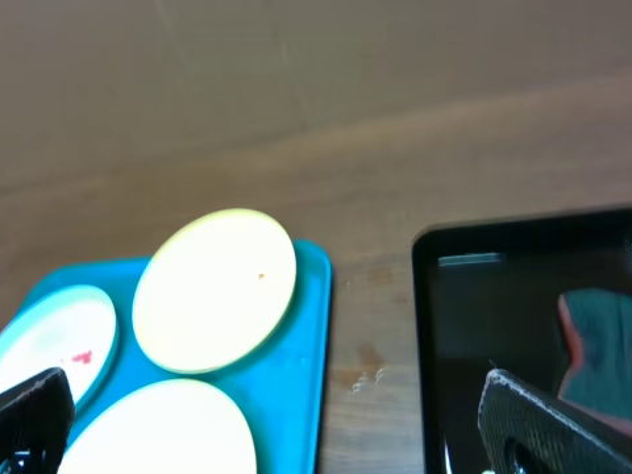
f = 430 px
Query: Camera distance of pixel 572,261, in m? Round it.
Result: Approximately 0.37 m
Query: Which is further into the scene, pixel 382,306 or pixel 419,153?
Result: Pixel 419,153
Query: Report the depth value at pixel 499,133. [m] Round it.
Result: Approximately 0.51 m
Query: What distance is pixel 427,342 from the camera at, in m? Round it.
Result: Approximately 0.36 m
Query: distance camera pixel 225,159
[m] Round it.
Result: Approximately 0.65 m
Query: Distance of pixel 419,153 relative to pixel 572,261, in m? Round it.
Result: Approximately 0.21 m
